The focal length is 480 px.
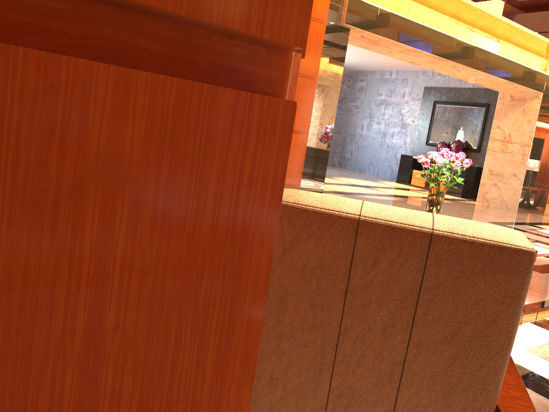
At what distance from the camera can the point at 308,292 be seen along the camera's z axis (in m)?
1.04

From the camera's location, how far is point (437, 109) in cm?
1400

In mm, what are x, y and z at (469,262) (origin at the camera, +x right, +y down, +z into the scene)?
(383, 148, 935)

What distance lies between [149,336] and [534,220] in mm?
10918

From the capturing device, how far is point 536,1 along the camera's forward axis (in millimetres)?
6689

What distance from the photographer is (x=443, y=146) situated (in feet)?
43.5

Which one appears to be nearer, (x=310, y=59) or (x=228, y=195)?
(x=228, y=195)

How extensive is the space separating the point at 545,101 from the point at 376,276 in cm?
1159

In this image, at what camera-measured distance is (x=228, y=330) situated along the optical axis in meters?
0.46

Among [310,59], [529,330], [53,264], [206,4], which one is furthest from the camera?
[310,59]

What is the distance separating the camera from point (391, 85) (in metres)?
15.5

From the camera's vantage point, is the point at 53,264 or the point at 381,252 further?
the point at 381,252

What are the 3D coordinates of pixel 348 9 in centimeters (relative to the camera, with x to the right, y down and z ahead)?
(109, -260, 699)

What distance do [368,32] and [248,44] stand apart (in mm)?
7379

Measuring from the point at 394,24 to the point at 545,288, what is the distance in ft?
15.7

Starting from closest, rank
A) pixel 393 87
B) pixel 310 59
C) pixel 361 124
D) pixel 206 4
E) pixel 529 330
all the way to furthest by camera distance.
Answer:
pixel 206 4
pixel 529 330
pixel 310 59
pixel 393 87
pixel 361 124

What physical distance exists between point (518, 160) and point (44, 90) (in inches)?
478

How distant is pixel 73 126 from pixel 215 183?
128mm

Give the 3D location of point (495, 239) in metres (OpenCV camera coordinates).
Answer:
(0.43, 0.10, 0.92)

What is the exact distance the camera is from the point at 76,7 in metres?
0.36

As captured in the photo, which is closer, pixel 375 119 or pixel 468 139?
pixel 468 139

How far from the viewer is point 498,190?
11328 mm

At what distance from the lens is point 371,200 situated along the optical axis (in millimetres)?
8938
